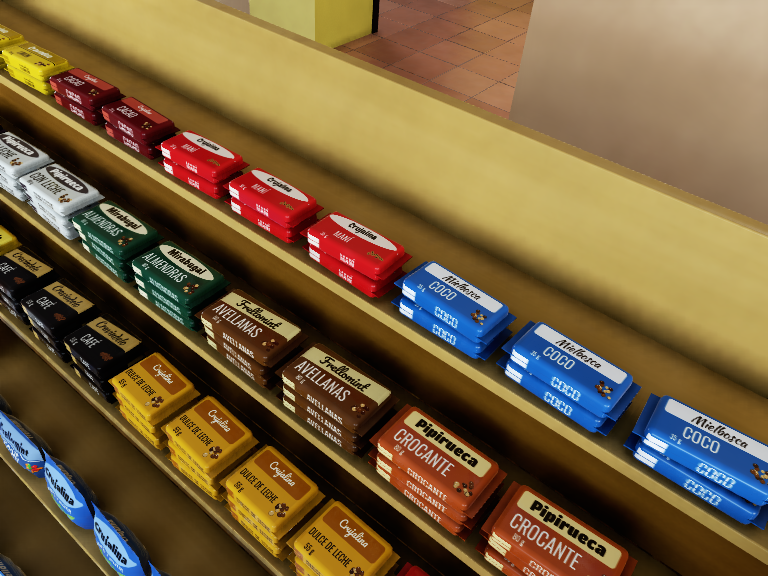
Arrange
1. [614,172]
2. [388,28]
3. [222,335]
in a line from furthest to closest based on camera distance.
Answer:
[388,28] > [222,335] > [614,172]

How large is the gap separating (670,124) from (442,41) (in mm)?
2229

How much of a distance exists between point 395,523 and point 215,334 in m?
0.305

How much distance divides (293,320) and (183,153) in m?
0.247

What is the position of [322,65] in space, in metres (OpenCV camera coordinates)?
(-0.073, -0.265, 0.759)

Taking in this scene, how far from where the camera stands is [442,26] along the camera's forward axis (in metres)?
3.704

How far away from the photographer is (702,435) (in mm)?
512

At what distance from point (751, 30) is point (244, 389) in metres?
1.309

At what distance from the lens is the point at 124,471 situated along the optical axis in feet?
3.126

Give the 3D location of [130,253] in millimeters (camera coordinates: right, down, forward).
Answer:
(-328, -45, 825)

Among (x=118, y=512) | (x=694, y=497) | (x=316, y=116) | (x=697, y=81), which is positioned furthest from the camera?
(x=697, y=81)

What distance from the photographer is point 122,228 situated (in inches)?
33.34

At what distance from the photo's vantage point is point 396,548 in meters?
0.749

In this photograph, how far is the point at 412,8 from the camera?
3896 millimetres

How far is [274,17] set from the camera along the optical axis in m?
2.422

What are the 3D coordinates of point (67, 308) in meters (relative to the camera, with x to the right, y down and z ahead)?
(-0.443, 0.029, 0.893)

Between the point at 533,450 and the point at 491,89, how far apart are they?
2.737 m

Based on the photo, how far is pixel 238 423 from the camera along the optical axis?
0.771 meters

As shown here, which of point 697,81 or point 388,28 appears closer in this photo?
point 697,81

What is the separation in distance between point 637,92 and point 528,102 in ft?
1.000

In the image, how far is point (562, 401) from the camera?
56.3 centimetres

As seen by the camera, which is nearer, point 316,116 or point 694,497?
point 694,497

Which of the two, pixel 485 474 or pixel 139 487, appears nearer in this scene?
pixel 485 474
